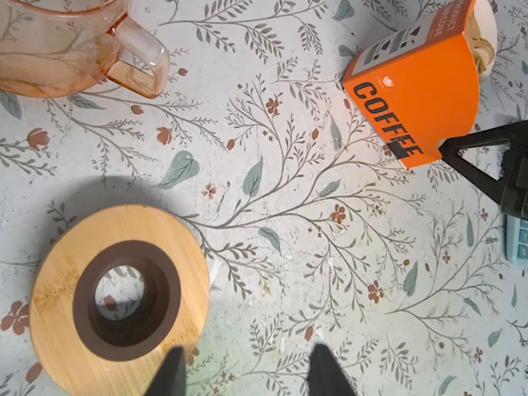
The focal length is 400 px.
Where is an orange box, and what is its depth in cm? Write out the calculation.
Location: (412, 81)
Edges: (404, 28), (473, 124)
Apparent span = sqrt((473 - 404)^2 + (124 - 28)^2) = 118 px
Actual span ≈ 9.1 cm
Depth = focal length * actual span / apparent span = 400 * 9.1 / 118 = 30.8 cm
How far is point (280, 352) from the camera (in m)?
0.297
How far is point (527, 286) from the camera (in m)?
0.482
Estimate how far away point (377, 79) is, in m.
0.339
